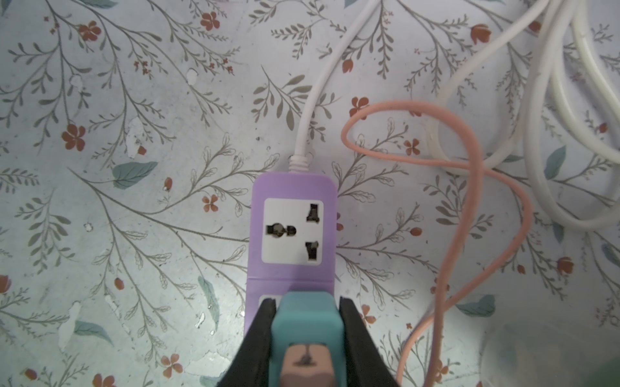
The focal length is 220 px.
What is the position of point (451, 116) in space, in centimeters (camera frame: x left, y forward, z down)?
(-10.5, 15.7, -4.9)

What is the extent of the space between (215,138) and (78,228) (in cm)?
11.3

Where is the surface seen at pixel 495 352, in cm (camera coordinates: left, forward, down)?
(-12.7, 14.6, 10.3)

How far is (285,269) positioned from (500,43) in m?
0.20

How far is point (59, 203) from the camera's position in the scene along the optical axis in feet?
0.50

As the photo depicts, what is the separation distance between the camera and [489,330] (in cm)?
14.7

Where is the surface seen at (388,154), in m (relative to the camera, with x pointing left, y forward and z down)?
(-0.058, 0.155, -0.023)

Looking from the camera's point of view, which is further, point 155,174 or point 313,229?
point 155,174

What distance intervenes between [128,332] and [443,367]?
21.5 centimetres

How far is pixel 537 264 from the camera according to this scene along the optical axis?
15.0cm

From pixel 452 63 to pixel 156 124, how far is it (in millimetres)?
221

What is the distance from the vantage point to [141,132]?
0.515 ft

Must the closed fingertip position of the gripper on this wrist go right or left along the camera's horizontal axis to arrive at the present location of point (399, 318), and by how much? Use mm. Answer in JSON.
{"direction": "right", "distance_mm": 63}

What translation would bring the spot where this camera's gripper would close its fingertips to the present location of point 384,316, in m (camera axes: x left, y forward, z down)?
(-0.052, 0.053, 0.030)

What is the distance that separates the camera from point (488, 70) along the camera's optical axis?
15.9 centimetres

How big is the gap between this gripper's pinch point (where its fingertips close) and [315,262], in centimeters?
2.6

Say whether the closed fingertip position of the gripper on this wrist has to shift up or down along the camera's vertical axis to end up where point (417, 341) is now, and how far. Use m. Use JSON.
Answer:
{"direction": "down", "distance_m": 0.046}

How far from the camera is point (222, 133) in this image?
157 millimetres

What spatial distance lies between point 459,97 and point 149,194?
23.4 centimetres

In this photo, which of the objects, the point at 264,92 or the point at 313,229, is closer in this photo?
the point at 313,229

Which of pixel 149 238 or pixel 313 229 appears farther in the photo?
pixel 149 238

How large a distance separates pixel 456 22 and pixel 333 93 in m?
0.11

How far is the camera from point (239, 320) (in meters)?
0.15

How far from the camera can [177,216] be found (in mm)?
153

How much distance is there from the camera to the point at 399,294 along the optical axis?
0.15 metres
